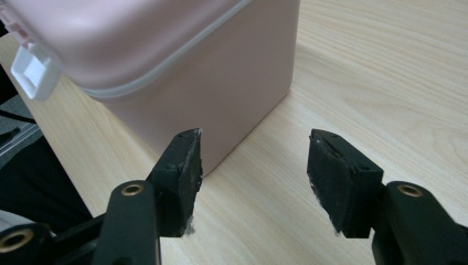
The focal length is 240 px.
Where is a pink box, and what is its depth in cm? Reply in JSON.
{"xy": [182, 63], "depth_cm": 11.4}
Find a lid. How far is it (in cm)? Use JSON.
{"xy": [109, 41], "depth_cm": 9.2}
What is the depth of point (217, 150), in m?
0.198
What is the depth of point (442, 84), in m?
0.224
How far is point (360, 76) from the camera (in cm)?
24.3
